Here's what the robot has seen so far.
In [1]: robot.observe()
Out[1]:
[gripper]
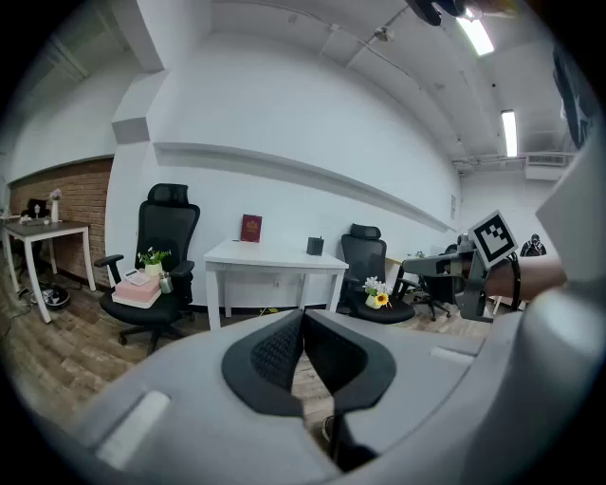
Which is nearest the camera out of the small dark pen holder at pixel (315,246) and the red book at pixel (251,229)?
The small dark pen holder.
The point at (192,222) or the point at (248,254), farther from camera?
The point at (192,222).
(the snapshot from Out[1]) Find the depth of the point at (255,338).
Roughly 7 centimeters.
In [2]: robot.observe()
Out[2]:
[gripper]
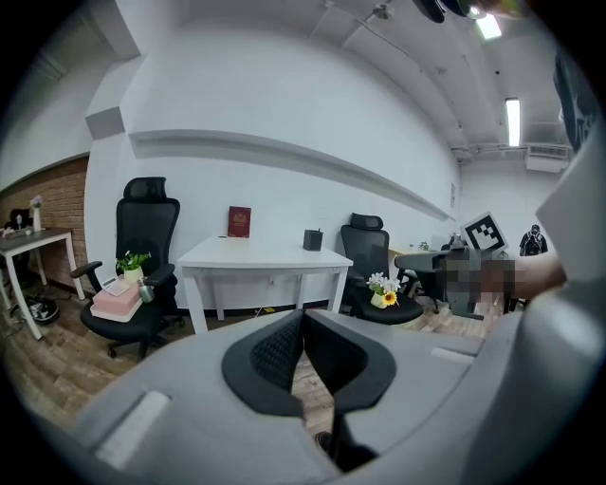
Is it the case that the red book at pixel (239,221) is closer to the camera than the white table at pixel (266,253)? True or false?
False.
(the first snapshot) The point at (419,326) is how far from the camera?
Roughly 135 centimeters.
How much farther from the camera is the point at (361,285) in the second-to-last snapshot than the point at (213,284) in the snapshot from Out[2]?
25 centimeters.
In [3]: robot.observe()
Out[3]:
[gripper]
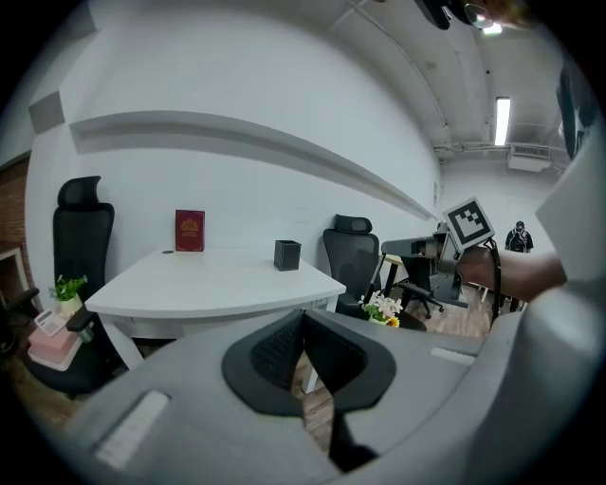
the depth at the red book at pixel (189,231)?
Roughly 65 centimeters.
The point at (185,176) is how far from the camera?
Roughly 62 centimeters.
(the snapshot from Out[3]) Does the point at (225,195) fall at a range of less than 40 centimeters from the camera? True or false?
False.
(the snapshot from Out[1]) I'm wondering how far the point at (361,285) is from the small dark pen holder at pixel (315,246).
Roughly 67 centimeters.
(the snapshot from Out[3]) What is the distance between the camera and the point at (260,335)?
Roughly 7 centimeters.
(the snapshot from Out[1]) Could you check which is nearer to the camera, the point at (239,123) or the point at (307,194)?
The point at (239,123).
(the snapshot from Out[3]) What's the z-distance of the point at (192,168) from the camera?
Roughly 63 centimeters.
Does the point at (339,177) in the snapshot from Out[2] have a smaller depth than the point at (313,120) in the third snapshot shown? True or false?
False.
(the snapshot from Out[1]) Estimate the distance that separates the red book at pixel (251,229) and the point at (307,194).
Roughly 61 centimeters.
